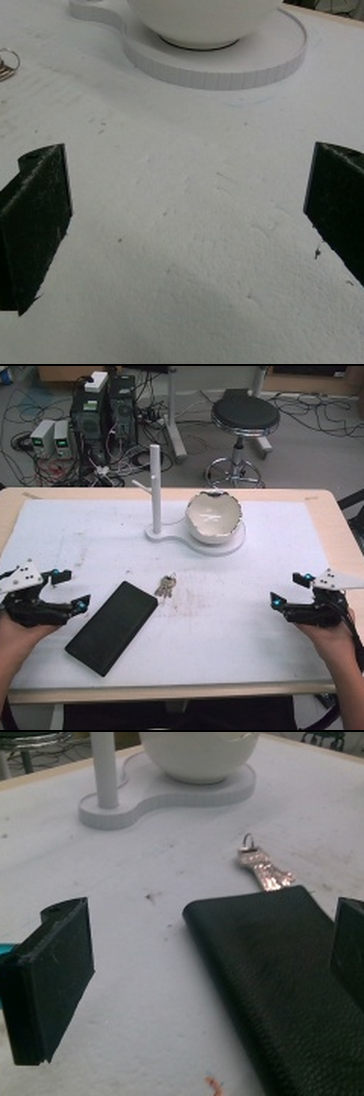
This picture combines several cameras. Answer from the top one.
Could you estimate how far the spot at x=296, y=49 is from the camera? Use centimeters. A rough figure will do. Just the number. 28
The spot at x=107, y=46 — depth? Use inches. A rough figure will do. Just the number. 12
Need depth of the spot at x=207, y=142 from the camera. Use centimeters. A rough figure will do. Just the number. 22
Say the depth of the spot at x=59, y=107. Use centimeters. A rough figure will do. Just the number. 24
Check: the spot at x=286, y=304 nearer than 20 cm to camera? yep
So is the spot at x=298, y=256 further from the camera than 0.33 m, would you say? nope
